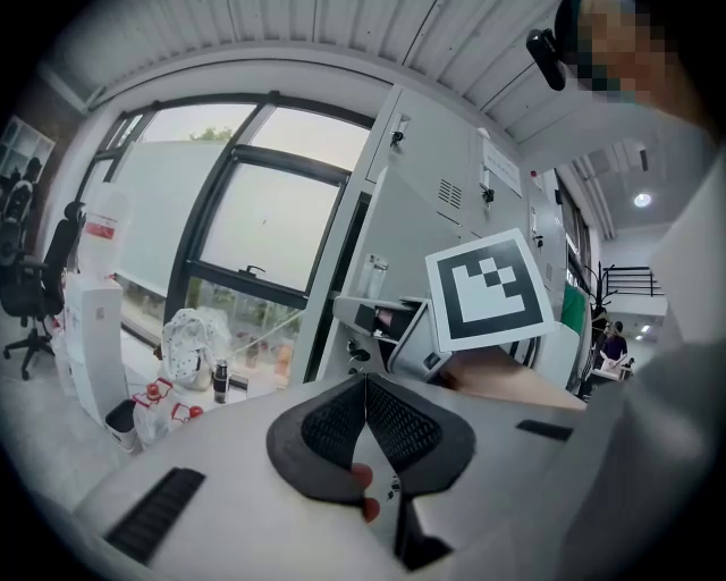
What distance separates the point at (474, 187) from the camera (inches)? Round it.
15 inches.
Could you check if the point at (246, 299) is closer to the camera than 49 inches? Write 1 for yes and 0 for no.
1
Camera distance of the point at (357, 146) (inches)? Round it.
40 inches.
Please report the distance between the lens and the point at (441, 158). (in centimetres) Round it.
37 centimetres.
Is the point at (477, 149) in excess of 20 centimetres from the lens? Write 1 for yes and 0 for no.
1
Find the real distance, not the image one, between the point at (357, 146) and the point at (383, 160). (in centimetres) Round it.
102 centimetres.
